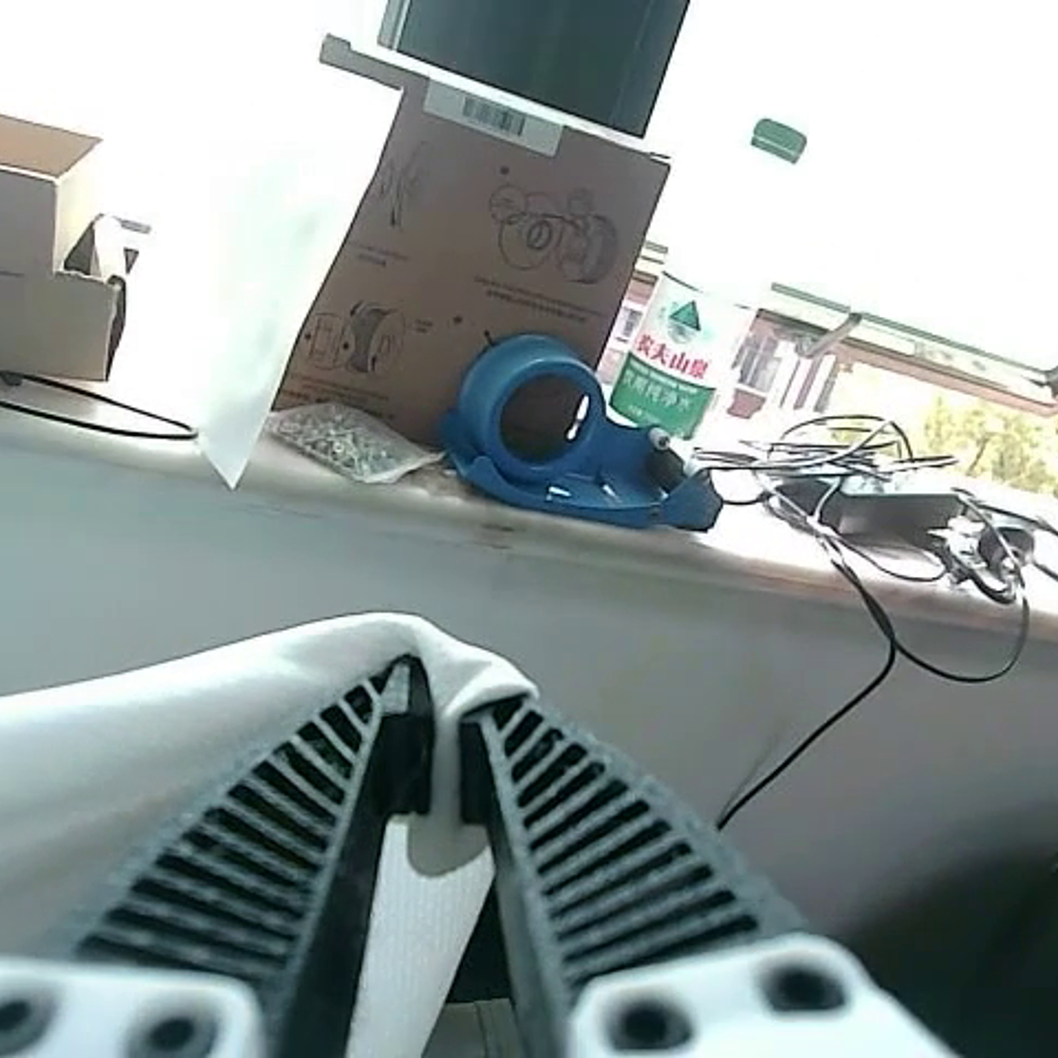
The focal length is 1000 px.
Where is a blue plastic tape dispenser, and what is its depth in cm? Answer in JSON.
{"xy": [558, 455], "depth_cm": 59.3}
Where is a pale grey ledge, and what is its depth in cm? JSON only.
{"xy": [117, 435], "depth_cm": 49.3}
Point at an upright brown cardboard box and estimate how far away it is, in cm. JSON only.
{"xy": [468, 263], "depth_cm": 55.8}
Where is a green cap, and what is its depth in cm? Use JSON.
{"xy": [781, 142], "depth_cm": 61.7}
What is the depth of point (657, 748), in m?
0.689
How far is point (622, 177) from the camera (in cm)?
55.8
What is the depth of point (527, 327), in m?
0.584
